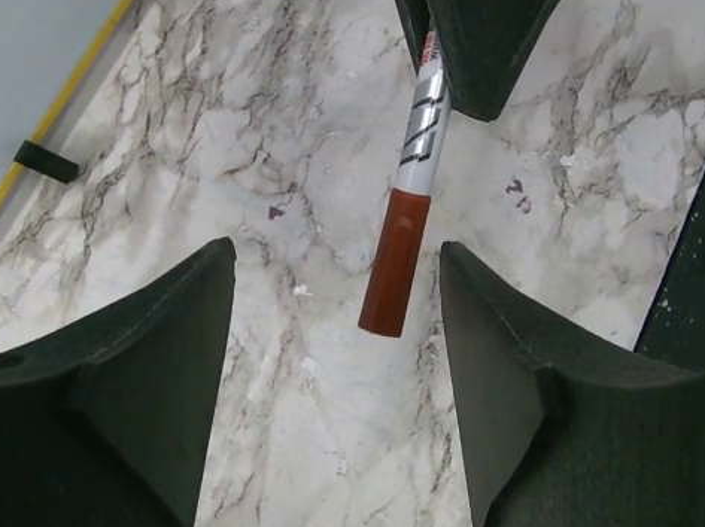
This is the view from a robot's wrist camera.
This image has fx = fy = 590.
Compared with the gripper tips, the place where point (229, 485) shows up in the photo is lower.
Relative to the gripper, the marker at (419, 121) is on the right.
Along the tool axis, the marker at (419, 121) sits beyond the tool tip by 2.6 centimeters.
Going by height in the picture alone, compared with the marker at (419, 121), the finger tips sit lower.
